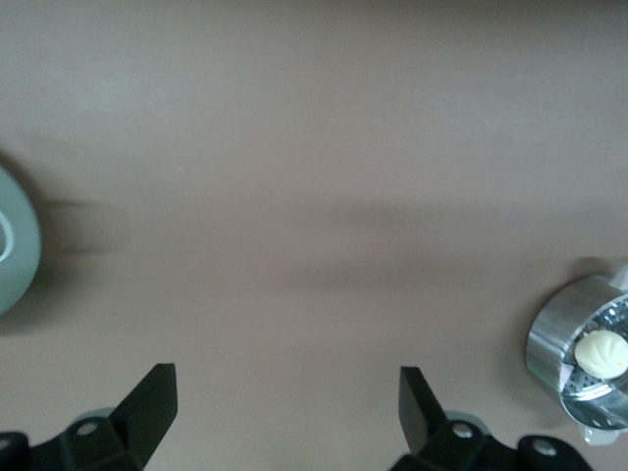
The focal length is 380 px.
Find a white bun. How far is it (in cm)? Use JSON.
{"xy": [601, 355], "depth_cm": 60.1}
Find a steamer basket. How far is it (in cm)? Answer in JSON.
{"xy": [563, 353], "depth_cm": 54.4}
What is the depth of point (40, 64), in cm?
45.5
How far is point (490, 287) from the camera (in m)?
0.60
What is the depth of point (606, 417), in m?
0.63
